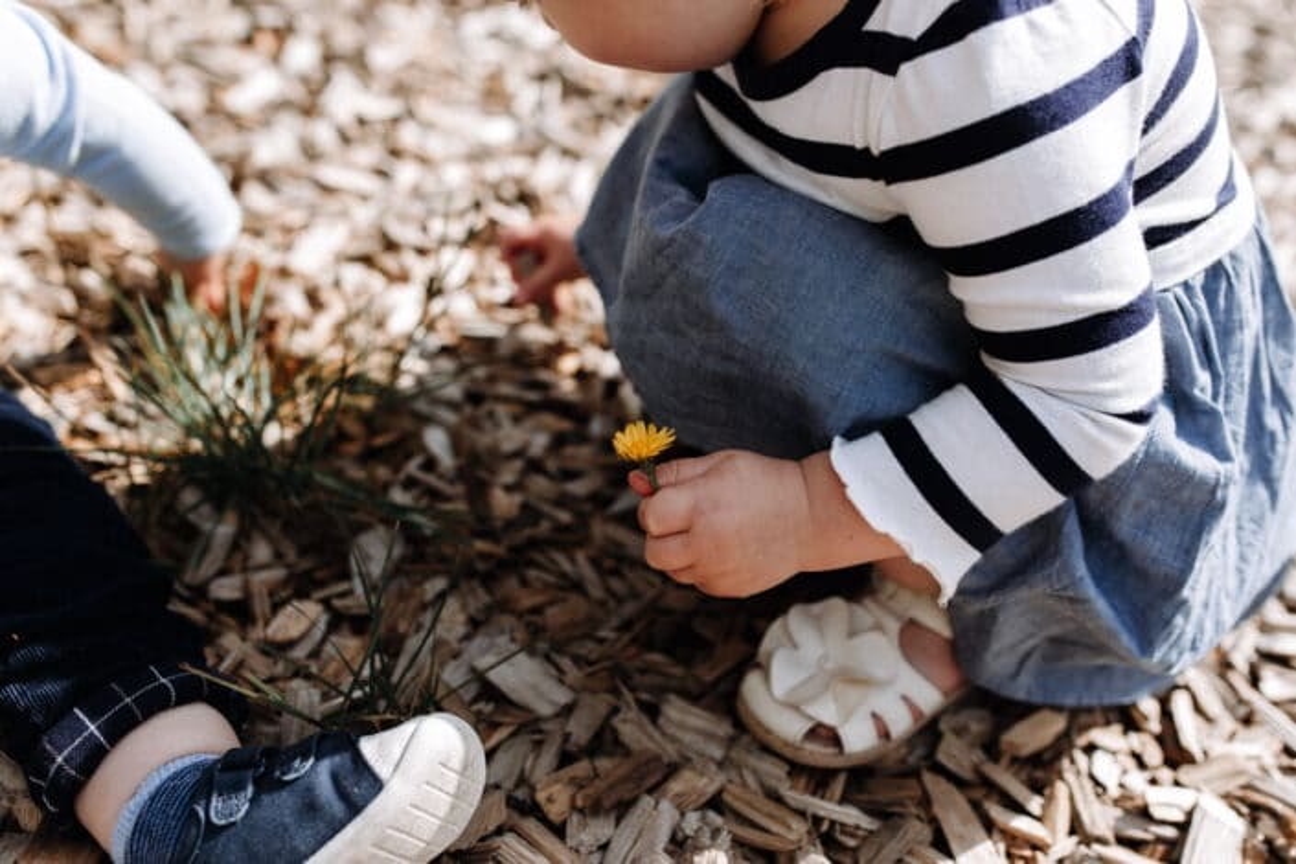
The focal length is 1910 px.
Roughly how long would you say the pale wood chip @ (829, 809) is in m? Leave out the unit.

0.036

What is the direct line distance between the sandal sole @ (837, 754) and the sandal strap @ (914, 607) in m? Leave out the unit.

0.063

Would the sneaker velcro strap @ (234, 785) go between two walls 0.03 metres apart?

yes

